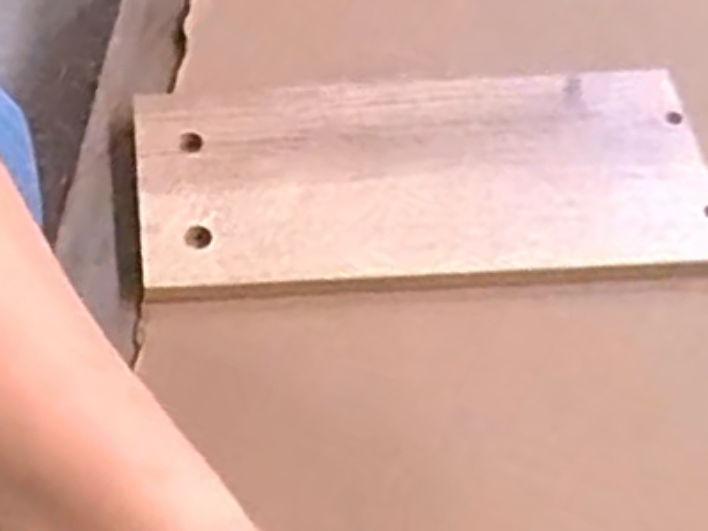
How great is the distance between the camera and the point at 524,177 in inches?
24.23

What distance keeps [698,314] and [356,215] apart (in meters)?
0.172

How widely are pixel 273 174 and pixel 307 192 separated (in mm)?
21

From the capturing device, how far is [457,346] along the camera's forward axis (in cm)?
58.3

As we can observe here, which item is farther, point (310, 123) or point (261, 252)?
point (310, 123)

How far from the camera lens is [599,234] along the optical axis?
0.605 metres

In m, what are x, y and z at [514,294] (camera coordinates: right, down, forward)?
(0.077, 0.015, 0.586)

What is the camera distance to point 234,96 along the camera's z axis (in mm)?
634

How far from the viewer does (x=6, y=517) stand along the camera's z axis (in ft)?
0.821

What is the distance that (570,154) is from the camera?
630 mm

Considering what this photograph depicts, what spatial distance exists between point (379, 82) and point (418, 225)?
11.6 centimetres

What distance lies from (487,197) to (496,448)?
0.129 metres

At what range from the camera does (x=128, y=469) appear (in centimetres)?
24.9

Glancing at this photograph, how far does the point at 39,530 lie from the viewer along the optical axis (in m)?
0.249

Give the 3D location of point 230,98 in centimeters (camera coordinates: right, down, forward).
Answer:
(-7.0, -9.5, 63.4)

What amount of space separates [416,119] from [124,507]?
41.8 centimetres

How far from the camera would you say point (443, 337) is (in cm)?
58.3

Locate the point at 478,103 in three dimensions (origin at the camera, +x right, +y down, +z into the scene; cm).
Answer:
(6.5, -8.9, 64.0)

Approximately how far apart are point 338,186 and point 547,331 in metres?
0.128
